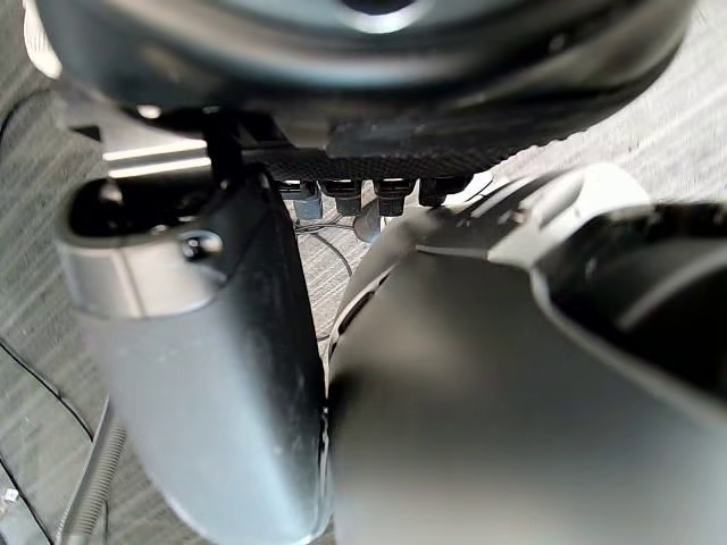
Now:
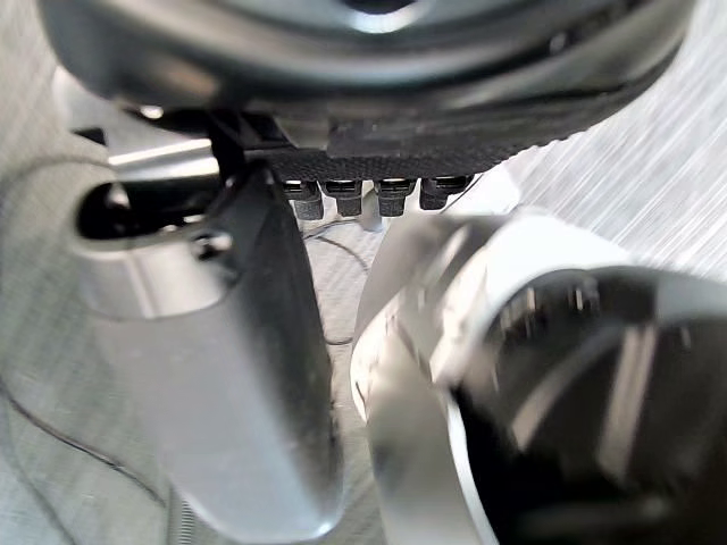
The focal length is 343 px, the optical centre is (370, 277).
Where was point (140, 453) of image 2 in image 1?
[85, 391]
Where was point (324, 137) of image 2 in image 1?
on the gripper
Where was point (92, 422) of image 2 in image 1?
[46, 349]
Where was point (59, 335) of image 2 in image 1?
[35, 256]
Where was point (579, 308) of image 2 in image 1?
moved
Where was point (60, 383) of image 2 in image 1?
[25, 302]
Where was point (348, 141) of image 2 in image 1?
on the gripper
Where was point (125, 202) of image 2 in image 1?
on the gripper
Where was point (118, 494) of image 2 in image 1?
[54, 423]
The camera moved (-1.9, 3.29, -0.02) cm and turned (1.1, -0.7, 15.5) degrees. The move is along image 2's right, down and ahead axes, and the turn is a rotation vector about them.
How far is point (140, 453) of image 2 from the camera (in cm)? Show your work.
In image 1: (85, 391)
Lens distortion: small
Without the rotation = (85, 391) rotated by (-1.1, 0.7, -15.5) degrees = (131, 469)
Parallax in y = 469 − 453 = 16 px
Pixels from centre = 469 − 277 = 192 px
Depth = (focal length × move down − pixels from centre × move ahead) ÷ parallax = (343 × 3.29 − 192 × (-0.02)) ÷ 16 = (1128.47 − (-3.84)) ÷ 16 = 1132.31 ÷ 16 = 70.8 cm
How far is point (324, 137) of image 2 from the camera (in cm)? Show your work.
In image 1: it moves with the camera, so can't triangulate
Depth ≈ 6.0 cm
